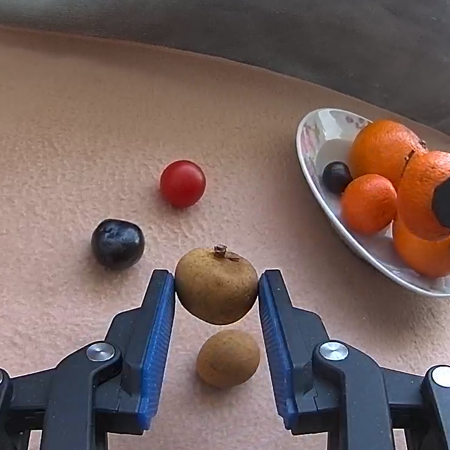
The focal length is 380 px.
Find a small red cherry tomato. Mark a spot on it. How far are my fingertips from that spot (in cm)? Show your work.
Where the fingertips would meet: pixel (216, 283), depth ~ 13.1 cm
Small red cherry tomato: pixel (181, 182), depth ~ 19.1 cm
Forward = object depth - fingertip depth = 19.1 - 13.1 = 6.0 cm
Right of the fingertips ~ -1.8 cm
Down from the fingertips ~ -3.6 cm
Total distance = sqrt(forward**2 + right**2 + down**2) = sqrt(6.0**2 + (-1.8)**2 + (-3.6)**2) = 7.2 cm
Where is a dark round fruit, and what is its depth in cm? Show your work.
Location: (117, 240)
Opposite edges: (90, 240), (143, 249)
Size in pixels = sqrt((143 - 90)**2 + (249 - 240)**2) = 54 px
True size ~ 2.3 cm
Depth = focal length * true size / size in pixels = 380 * 2.3 / 54 = 16.2 cm
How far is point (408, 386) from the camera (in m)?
0.066
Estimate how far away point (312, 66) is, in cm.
33.0
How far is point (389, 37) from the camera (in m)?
0.310
